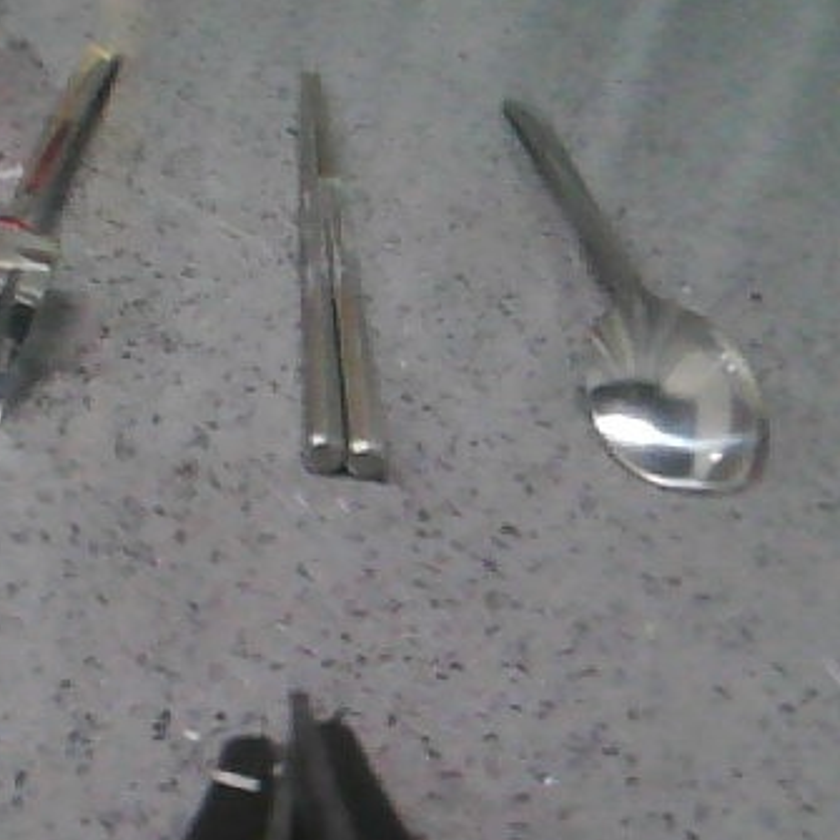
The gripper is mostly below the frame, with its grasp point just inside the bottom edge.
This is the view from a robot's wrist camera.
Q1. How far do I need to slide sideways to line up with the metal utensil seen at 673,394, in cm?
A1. About 7.7 centimeters right, I think.

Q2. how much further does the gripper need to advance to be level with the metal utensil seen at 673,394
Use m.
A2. Approx. 0.144 meters.

